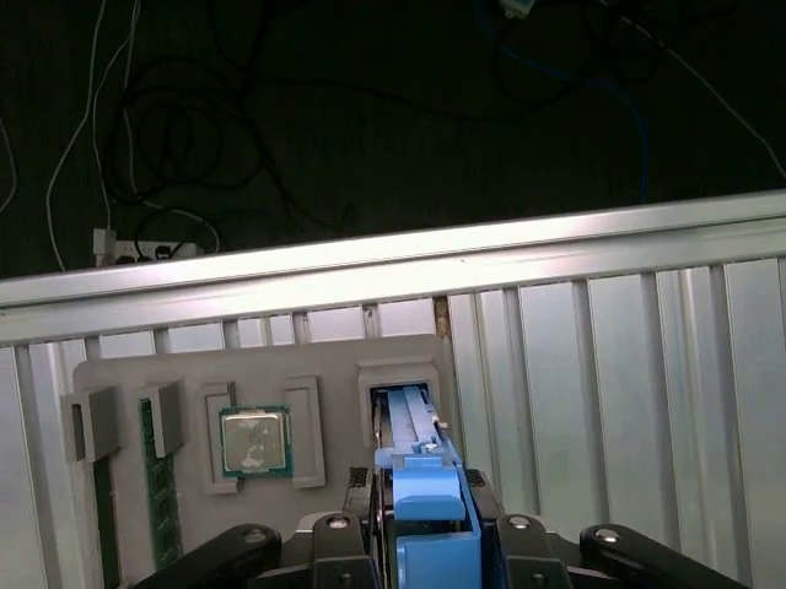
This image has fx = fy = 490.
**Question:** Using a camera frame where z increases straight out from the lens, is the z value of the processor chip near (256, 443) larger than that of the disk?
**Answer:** yes

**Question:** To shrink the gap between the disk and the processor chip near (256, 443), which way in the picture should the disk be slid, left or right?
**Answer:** left

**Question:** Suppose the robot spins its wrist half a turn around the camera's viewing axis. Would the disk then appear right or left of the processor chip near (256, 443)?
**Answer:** left

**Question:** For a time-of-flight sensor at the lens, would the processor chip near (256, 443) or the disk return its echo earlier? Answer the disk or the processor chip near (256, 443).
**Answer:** the disk

